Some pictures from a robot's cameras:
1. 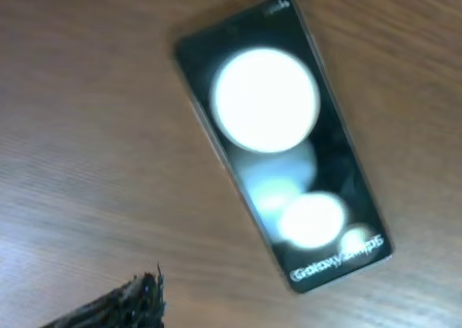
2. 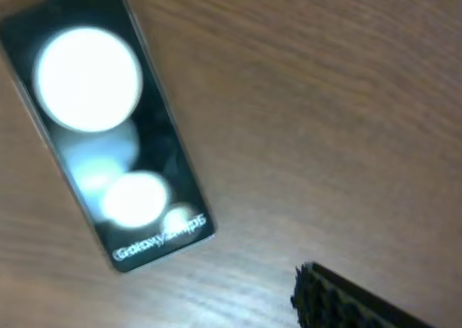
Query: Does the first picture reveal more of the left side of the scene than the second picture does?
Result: yes
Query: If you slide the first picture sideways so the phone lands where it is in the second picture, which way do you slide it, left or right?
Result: left
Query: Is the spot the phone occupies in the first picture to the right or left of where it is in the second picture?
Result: right
